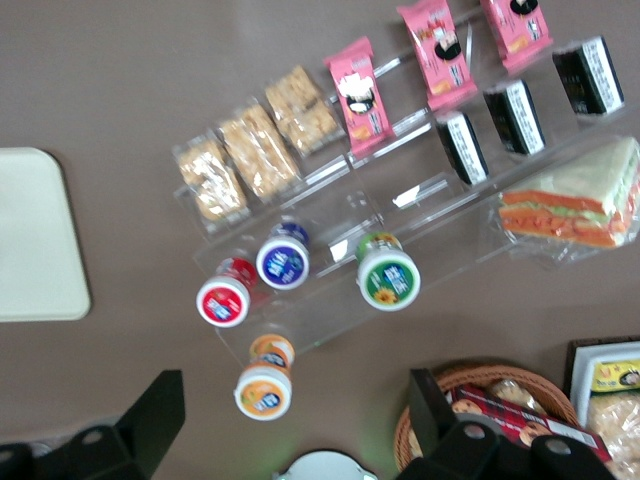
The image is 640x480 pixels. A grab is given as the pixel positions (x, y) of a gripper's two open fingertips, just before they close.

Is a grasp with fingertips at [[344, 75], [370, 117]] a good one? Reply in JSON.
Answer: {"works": false, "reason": "too_narrow"}

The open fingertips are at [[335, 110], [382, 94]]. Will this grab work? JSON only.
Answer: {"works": true}

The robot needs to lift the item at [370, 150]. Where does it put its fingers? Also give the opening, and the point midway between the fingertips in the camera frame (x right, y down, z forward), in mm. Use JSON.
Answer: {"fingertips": [[333, 111], [384, 93]], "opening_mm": 67, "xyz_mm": [44, -175, 487]}

